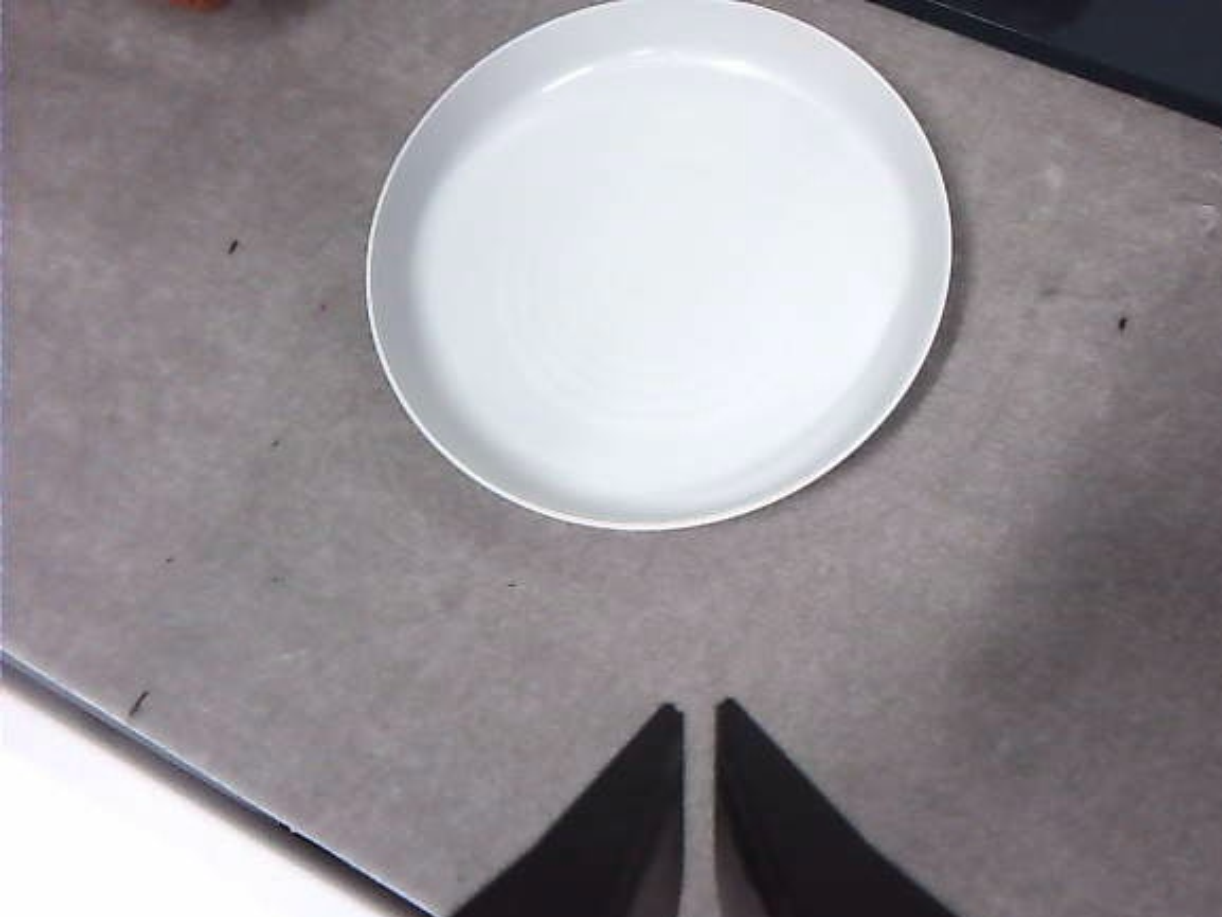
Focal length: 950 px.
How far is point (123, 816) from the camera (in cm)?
29.2
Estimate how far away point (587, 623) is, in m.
0.294
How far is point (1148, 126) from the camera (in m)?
0.318
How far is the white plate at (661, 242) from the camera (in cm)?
30.5
